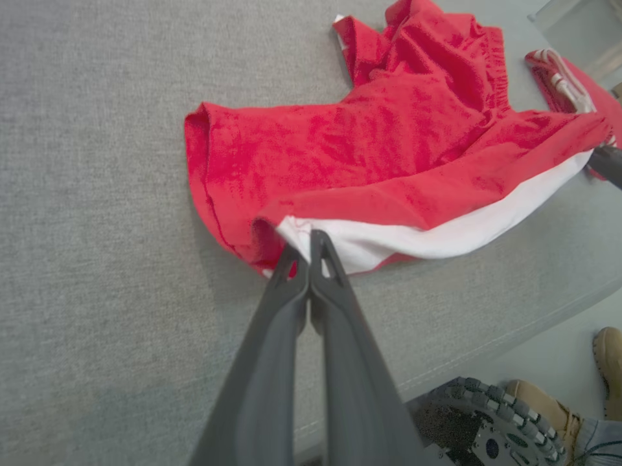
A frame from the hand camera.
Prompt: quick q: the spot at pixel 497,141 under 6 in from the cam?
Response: No.

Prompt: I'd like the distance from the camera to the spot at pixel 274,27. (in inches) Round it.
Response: 9

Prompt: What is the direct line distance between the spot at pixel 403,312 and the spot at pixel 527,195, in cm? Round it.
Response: 11

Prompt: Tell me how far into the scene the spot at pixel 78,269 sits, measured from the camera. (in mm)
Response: 134

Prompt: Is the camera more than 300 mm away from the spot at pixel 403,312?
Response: No.

